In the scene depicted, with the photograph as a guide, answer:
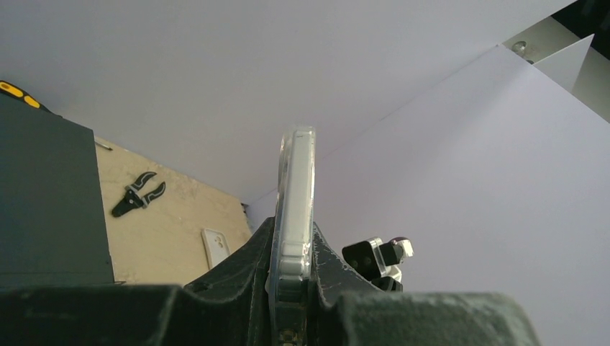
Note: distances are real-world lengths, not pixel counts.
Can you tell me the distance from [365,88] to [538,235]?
53.5 cm

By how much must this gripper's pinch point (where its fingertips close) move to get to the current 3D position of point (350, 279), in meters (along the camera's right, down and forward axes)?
(0.019, 0.003, -0.067)

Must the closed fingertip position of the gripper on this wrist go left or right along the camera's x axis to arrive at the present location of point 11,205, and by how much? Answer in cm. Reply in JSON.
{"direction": "left", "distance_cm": 35.2}

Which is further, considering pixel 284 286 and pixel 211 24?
pixel 211 24

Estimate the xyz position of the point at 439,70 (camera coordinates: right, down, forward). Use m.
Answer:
(0.372, -0.300, 0.878)

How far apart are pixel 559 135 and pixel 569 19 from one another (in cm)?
220.9

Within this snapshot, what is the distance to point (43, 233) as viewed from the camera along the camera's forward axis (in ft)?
1.25

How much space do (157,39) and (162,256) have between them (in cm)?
39.1

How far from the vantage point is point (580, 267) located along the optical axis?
64.3cm

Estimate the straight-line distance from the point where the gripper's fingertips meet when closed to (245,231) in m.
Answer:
0.81

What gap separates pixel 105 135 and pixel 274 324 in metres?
0.68

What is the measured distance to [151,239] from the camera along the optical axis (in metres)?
0.59

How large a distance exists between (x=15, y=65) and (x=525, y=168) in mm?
1024

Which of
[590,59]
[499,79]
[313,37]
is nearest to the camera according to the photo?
[313,37]

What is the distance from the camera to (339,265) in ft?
0.30

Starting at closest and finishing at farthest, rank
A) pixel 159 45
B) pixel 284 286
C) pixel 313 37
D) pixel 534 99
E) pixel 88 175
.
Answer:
pixel 284 286, pixel 88 175, pixel 159 45, pixel 313 37, pixel 534 99

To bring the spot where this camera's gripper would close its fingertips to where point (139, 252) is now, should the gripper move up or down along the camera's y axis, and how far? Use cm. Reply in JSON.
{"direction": "down", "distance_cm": 11.3}

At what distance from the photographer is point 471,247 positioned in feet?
2.44

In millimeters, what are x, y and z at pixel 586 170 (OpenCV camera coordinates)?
(629, -11, 694)

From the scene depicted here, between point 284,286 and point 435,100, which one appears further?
point 435,100

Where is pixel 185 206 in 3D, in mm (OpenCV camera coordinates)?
(-297, 74, 739)

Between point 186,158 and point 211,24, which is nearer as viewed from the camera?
point 211,24

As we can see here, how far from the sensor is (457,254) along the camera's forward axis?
0.75 meters

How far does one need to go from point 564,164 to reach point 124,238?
3.111 ft

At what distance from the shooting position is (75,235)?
41.6cm

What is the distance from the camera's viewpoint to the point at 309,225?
0.09 metres

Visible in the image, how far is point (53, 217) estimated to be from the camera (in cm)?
40.4
